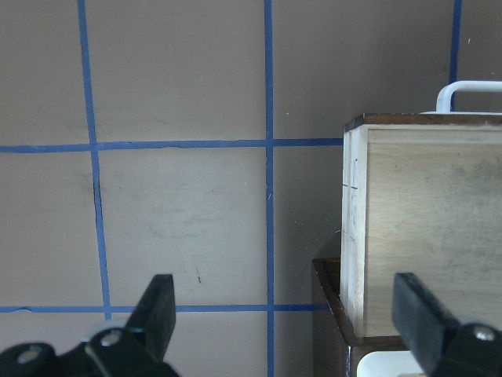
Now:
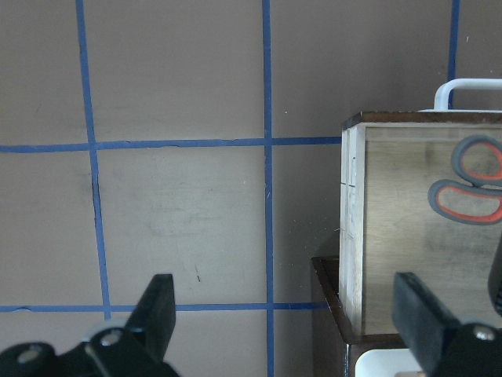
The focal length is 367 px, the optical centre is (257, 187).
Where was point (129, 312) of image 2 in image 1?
[129, 313]
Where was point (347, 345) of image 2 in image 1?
[348, 347]
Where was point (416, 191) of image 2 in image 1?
[418, 193]
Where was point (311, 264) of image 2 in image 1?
[311, 265]
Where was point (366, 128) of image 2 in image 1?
[369, 130]
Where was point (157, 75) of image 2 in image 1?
[158, 75]
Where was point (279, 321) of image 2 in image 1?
[280, 323]
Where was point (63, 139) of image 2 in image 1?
[65, 139]
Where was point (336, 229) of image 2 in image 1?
[337, 231]
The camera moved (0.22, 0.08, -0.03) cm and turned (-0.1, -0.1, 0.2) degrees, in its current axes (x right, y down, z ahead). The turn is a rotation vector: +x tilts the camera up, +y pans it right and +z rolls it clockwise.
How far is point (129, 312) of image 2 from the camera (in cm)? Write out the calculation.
In image 1: (129, 313)
Lens distortion: small
Without the rotation = (129, 313) rotated by (0.1, 0.1, -0.2) degrees = (130, 313)
Shift in x = 130 - 129 = 1 px, too small to triangulate
Estimated depth ≈ 52.7 cm
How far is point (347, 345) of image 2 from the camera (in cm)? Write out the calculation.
In image 1: (348, 347)
Lens distortion: small
Without the rotation = (348, 347) rotated by (0.1, 0.1, -0.2) degrees = (349, 346)
Shift in x = 349 - 347 = 2 px, too small to triangulate
Estimated depth ≈ 30.6 cm
